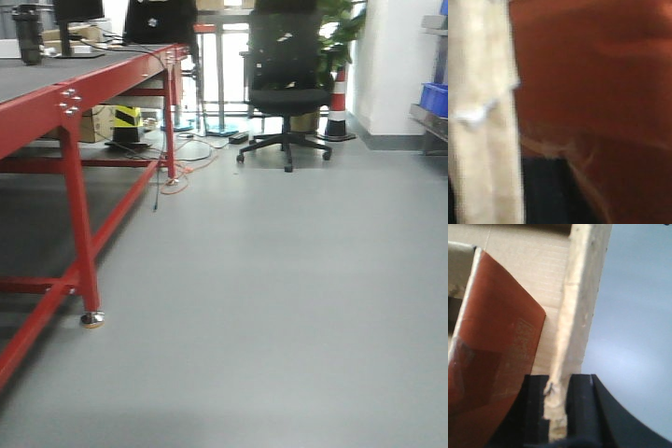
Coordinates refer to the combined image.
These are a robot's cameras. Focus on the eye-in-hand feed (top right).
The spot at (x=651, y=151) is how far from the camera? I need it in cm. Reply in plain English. The spot at (x=651, y=151) is at a depth of 16.4 centimetres.
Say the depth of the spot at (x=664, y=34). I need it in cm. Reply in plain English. In camera coordinates, the spot at (x=664, y=34) has a depth of 14.2 centimetres.
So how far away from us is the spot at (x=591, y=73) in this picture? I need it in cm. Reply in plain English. The spot at (x=591, y=73) lies at roughly 17.4 centimetres from the camera.
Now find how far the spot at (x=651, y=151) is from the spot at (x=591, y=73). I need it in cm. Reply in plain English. Measured in 3D, the distance from the spot at (x=591, y=73) to the spot at (x=651, y=151) is 3.0 centimetres.
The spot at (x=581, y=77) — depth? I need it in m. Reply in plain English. Measured from the camera, the spot at (x=581, y=77) is 0.182 metres away.
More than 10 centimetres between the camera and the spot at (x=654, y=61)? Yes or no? Yes
